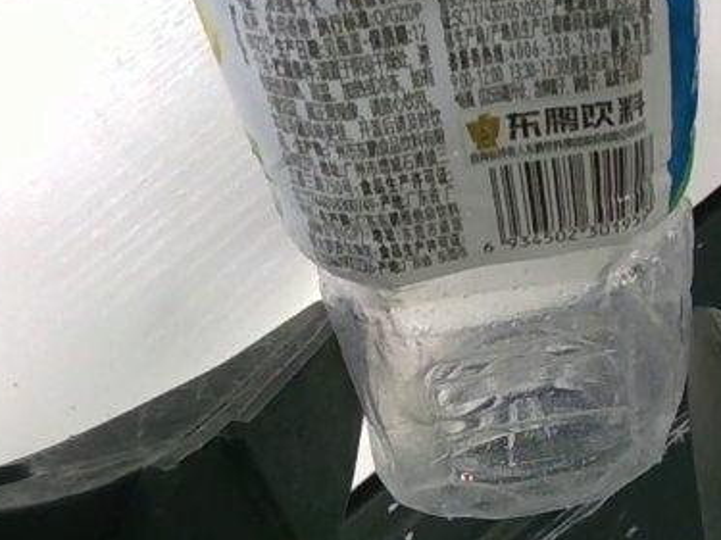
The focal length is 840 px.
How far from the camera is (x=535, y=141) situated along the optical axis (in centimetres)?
9.6

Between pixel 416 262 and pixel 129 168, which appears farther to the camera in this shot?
pixel 129 168

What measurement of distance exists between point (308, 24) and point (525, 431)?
72 millimetres

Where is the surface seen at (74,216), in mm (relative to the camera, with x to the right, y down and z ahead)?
(-87, -18, 288)

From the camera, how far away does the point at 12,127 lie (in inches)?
11.00

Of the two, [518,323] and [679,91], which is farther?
[518,323]

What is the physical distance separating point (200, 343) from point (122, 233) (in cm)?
4.4

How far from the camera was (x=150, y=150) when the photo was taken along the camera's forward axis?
28.2 centimetres

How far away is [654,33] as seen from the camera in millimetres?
89

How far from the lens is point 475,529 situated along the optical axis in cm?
32.7

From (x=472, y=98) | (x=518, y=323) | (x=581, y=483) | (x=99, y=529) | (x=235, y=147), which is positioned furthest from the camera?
(x=235, y=147)

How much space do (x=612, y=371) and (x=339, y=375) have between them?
41 millimetres

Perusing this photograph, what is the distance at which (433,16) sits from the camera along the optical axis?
0.284 feet

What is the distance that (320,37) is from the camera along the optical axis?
0.295 feet

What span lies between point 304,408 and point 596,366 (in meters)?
0.043

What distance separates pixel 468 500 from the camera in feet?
0.467

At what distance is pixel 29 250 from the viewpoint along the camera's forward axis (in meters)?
0.292

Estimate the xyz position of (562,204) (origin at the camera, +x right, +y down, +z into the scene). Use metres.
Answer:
(0.025, -0.008, 0.102)

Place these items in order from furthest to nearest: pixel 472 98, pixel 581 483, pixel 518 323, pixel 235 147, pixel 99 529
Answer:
pixel 235 147, pixel 581 483, pixel 518 323, pixel 472 98, pixel 99 529

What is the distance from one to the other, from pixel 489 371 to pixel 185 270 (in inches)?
7.38

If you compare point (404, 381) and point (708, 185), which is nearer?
point (404, 381)

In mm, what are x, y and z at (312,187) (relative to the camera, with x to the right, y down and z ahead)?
(-5, -10, 105)

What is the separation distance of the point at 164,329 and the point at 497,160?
0.722 ft
